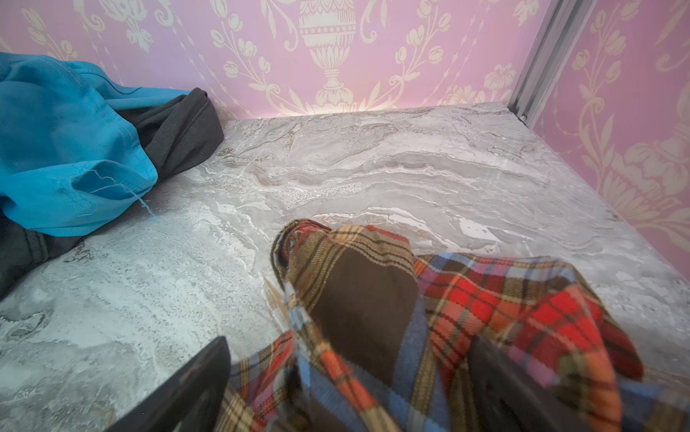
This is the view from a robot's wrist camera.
left or right of the gripper, the bright blue cloth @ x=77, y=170? Use a full sentence. To center on the bright blue cloth, the arm must translate left.
how far forward must the claw go to be level with the bright blue cloth
Use a full sentence. The bright blue cloth lies ahead of the gripper tips, along the gripper axis, by 4.4 inches.
up/down in my cam frame to face the bright blue cloth
Use a full sentence. To point right at the bright blue cloth, the image-frame shift for the gripper is up.
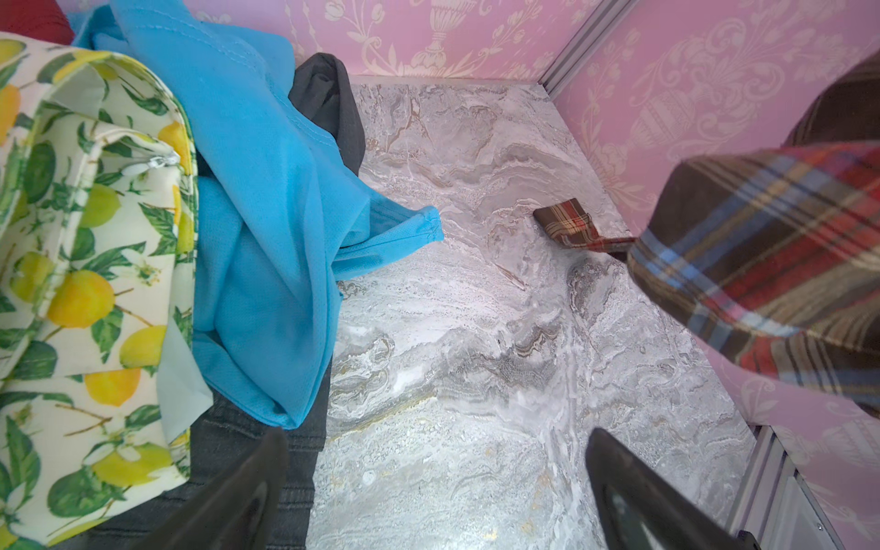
left or right of the gripper, the bright blue cloth @ x=298, y=228? Use a full sentence. To center on the bright blue cloth @ x=298, y=228, the arm must translate left.
how far forward must the claw go to be level with the lemon-print cloth @ x=99, y=199
Use a full sentence. The lemon-print cloth @ x=99, y=199 lies ahead of the gripper tips, along the gripper axis, by 3.1 inches.
up/down in my cam frame to face the lemon-print cloth @ x=99, y=199
Use a full sentence. To point right at the lemon-print cloth @ x=99, y=199, the image-frame shift for the gripper is up.
